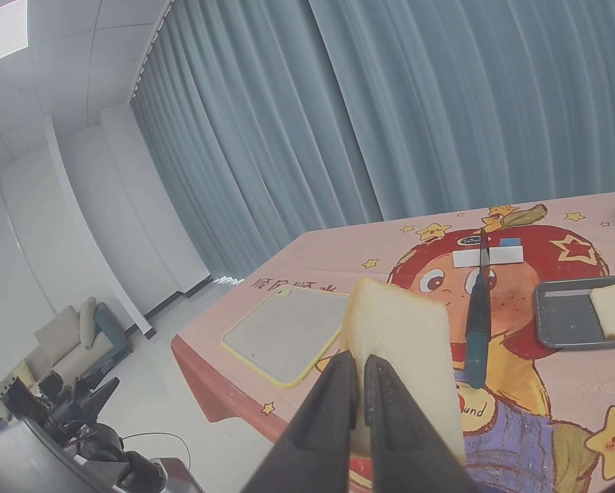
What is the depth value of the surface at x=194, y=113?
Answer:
1927 mm
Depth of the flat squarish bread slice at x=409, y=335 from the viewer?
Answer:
94 mm
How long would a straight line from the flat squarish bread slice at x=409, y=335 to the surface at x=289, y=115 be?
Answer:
1459 mm
